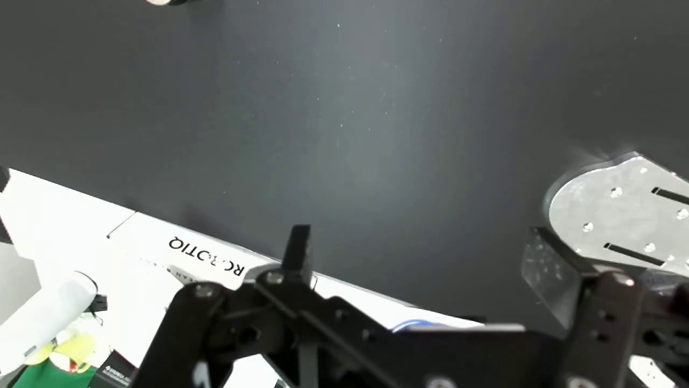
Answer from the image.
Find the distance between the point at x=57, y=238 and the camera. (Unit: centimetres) 93.7 cm
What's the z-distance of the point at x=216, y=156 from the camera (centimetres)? 72.4 cm
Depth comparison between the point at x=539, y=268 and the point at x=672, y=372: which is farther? the point at x=539, y=268
